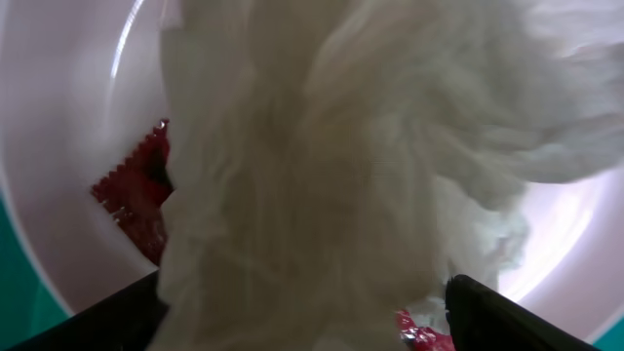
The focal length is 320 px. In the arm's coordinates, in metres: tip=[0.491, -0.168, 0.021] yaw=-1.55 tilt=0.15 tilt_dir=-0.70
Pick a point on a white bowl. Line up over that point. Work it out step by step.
White bowl: at (83, 105)
Where the gripper would land: (309, 288)
Error right in the picture ≈ -0.060 m
Error up in the picture ≈ 0.052 m
Picture right, in the arm's axes = (cos(yaw), sin(yaw)) = (cos(-1.55), sin(-1.55)) = (0.021, -1.000)
Picture up, in the arm's axes = (-sin(yaw), cos(yaw)) = (1.000, 0.021)
Move = error right × picture right + error up × picture up = -0.060 × (0.021, -1.000) + 0.052 × (1.000, 0.021) = (0.051, 0.061) m
Goal = tip + move = (0.491, -0.168) + (0.051, 0.061) = (0.542, -0.107) m
Distance to move = √(0.051² + 0.061²) = 0.080 m
Lined up before the move (within 0.02 m)? 0.080 ≥ 0.02, so no
